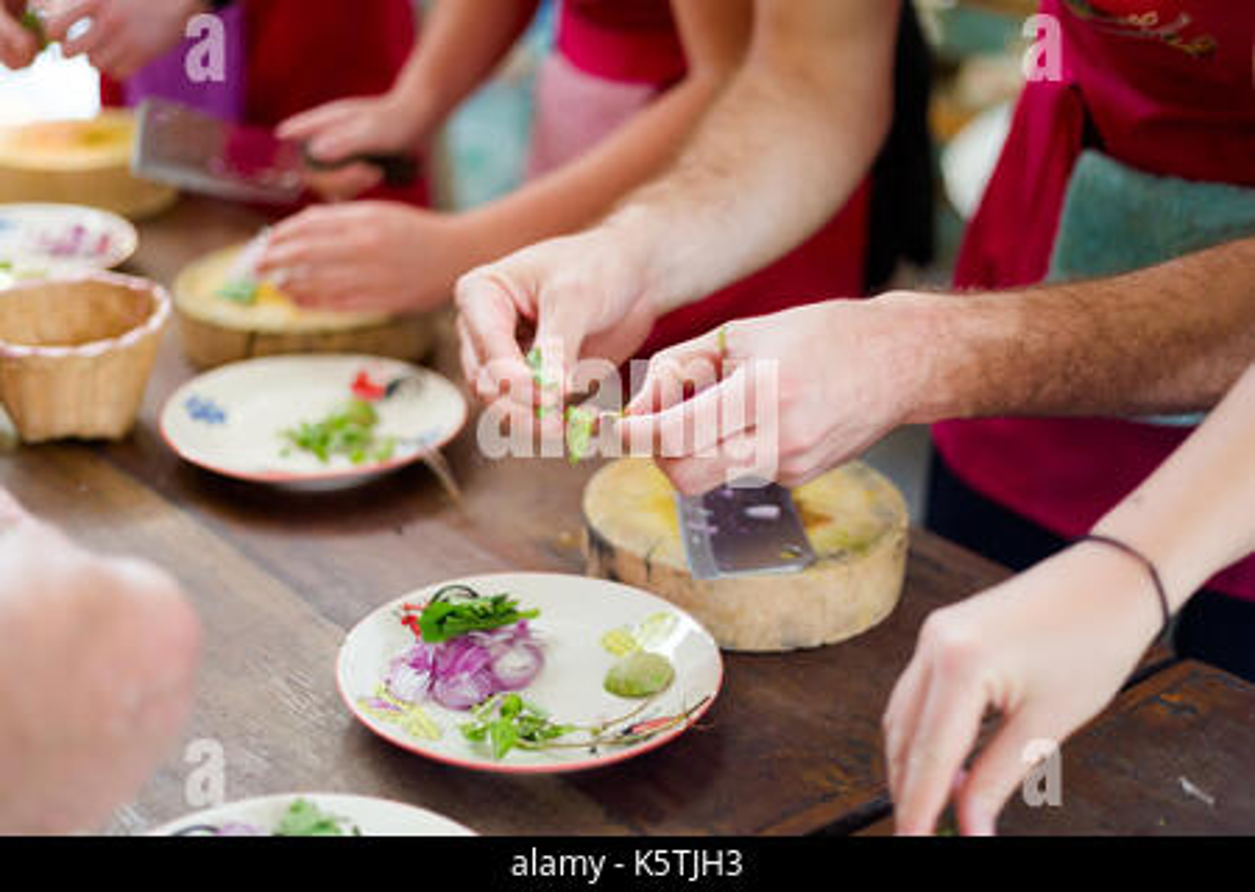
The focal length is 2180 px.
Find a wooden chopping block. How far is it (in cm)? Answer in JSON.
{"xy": [759, 603], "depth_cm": 127.8}
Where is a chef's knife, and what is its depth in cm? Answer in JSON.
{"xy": [232, 157], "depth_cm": 192.2}
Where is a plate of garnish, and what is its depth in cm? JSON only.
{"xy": [528, 673], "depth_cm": 124.0}
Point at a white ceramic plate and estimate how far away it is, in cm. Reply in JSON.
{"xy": [556, 678], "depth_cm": 124.2}
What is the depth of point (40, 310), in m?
1.528
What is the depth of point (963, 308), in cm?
129.3
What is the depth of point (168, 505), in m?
1.443
